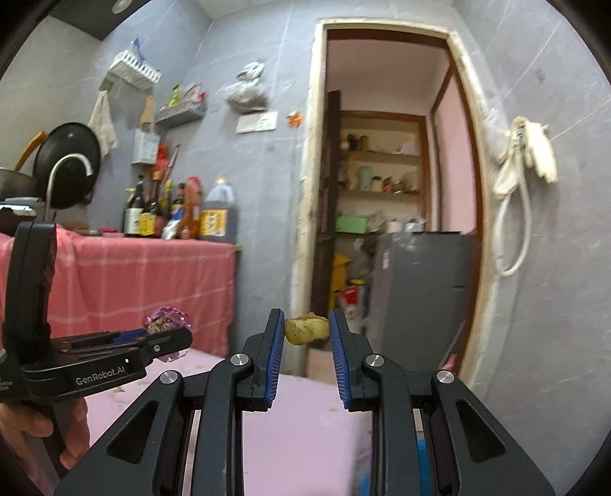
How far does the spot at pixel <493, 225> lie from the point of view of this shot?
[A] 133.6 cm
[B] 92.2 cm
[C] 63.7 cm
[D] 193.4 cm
C
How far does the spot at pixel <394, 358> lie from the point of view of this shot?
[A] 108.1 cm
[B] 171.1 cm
A
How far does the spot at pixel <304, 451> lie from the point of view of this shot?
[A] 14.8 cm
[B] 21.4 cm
B
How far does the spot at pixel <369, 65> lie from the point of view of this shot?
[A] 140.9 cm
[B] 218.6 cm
A
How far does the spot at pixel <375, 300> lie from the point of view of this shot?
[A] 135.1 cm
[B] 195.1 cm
A
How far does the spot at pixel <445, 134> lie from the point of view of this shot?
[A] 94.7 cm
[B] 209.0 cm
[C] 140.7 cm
C
